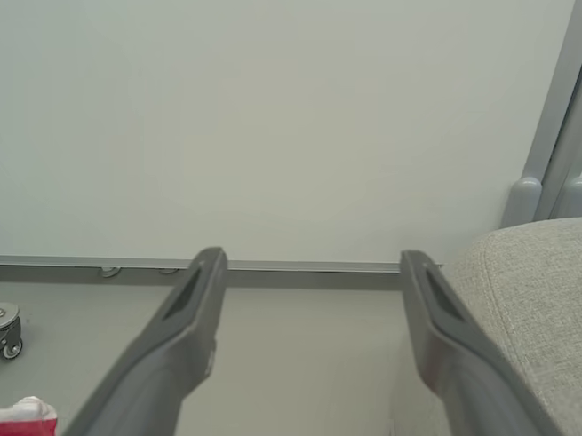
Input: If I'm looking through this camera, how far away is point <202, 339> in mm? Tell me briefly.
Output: 86 millimeters from the camera.
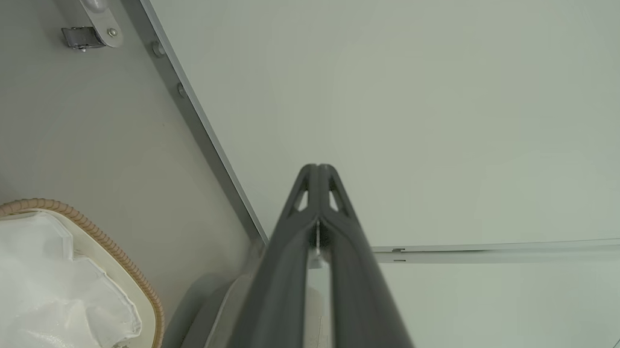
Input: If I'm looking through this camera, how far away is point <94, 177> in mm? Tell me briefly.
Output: 501 millimeters from the camera.
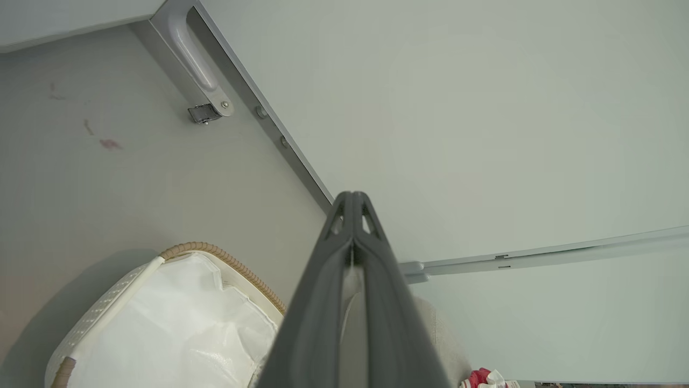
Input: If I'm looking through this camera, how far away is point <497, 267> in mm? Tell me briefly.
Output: 814 millimeters from the camera.
